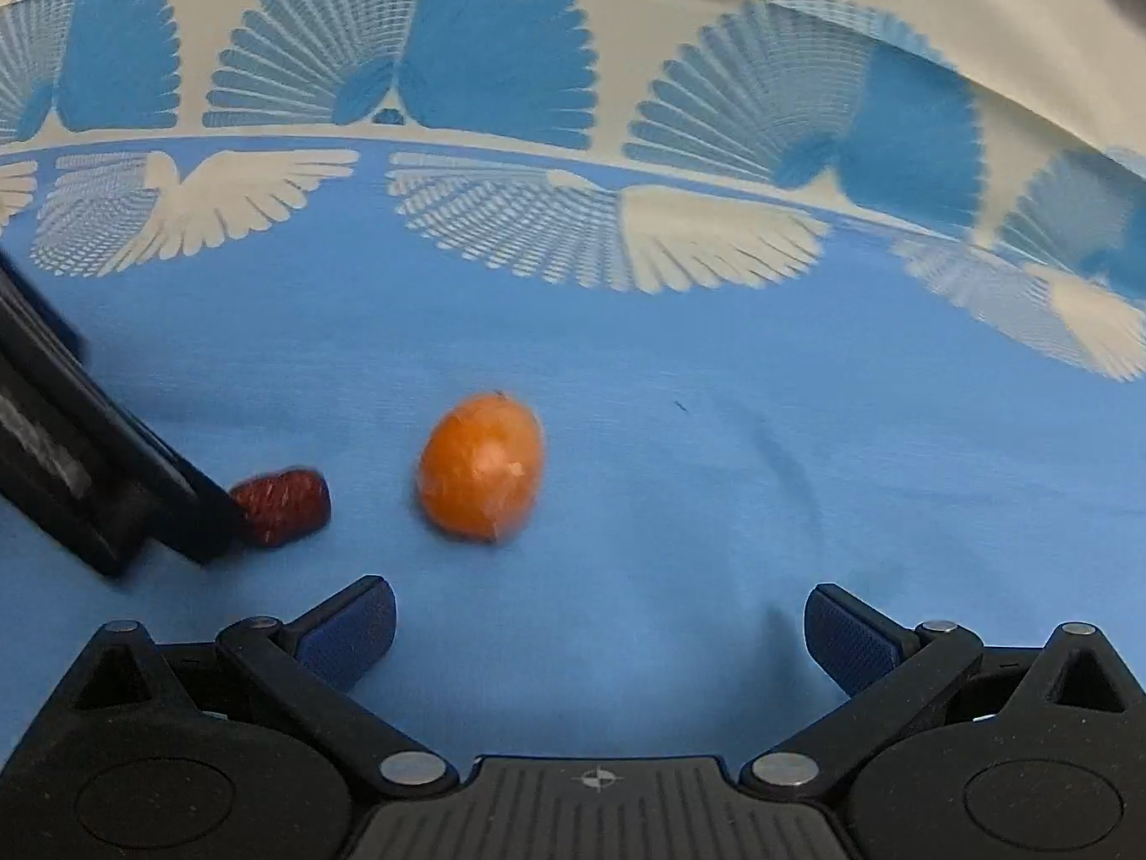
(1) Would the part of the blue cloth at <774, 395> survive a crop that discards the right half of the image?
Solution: No.
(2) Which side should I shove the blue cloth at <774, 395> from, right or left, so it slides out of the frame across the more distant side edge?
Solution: Right.
